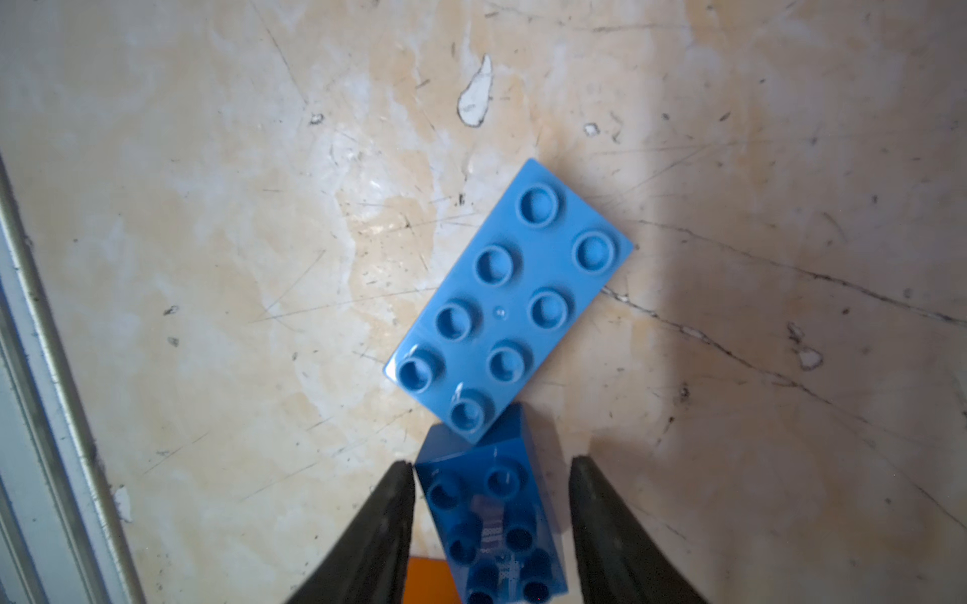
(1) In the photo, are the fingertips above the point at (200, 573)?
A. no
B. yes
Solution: B
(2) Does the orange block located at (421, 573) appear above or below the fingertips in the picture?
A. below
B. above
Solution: A
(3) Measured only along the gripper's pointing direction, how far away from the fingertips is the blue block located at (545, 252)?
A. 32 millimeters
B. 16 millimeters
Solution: B
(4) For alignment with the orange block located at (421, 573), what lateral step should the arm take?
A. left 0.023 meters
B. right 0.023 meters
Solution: A
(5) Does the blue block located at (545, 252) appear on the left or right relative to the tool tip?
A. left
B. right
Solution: B
